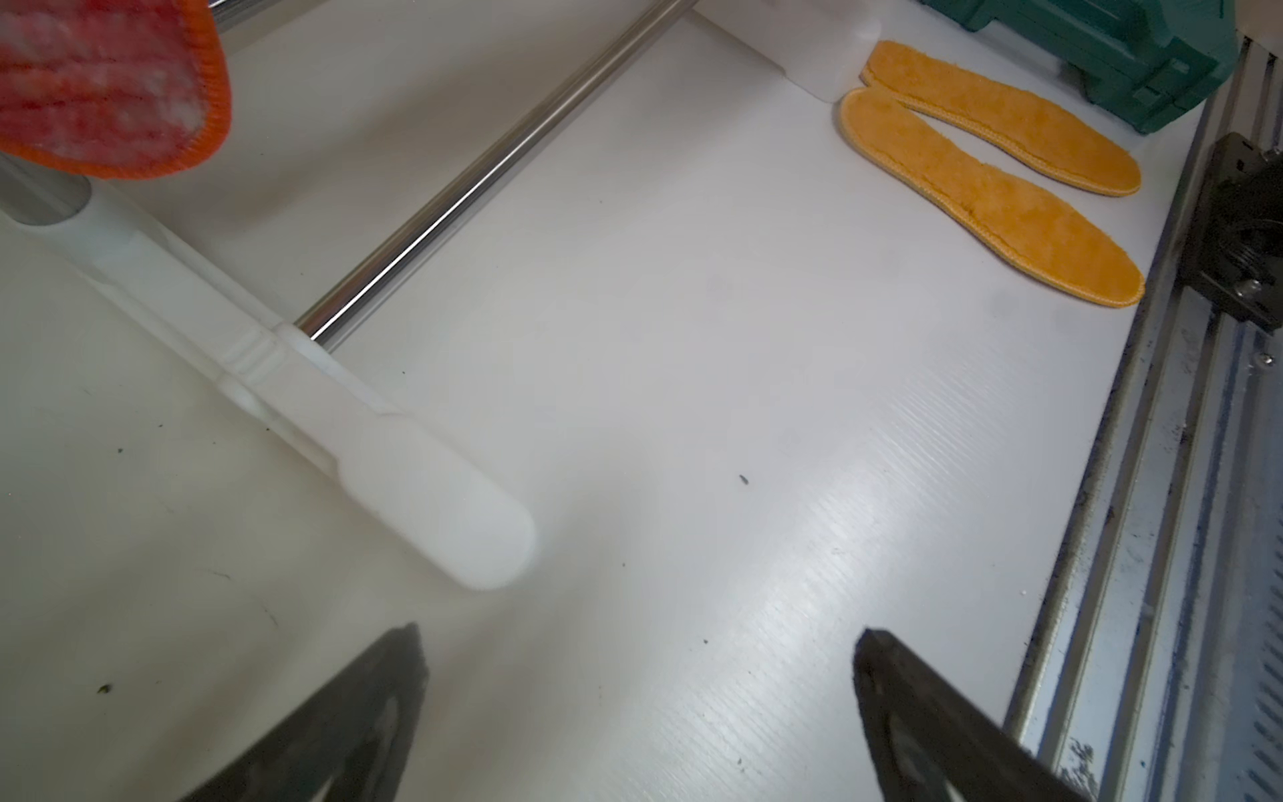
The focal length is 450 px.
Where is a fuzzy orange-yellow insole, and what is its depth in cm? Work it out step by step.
Location: (1026, 224)
Opposite edges: (840, 109), (1140, 297)
Apparent size = sqrt((1140 - 840)**2 + (297 - 109)**2) = 354 px
Real size ~ 23.9 cm
Depth = focal length * real size / apparent size = 450 * 23.9 / 354 = 30.4 cm
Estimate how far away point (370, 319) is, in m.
0.212
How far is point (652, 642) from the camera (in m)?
0.188
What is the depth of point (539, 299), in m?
0.231
